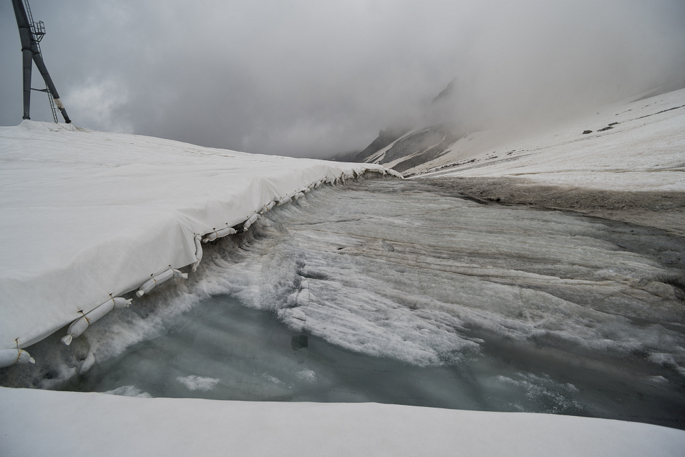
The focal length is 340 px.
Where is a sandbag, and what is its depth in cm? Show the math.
Position in the image: (93, 318)
Endpoints: (61, 338), (131, 299)
Size in the image = sqrt((131 - 61)^2 + (338 - 299)^2) = 80 px
True size ≈ 90.0 cm
Depth = focal length * true size / size in the image = 340 * 90.0 / 80 = 382.5 cm
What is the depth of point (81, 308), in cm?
377.0
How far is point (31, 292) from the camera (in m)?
3.508
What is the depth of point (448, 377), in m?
3.916
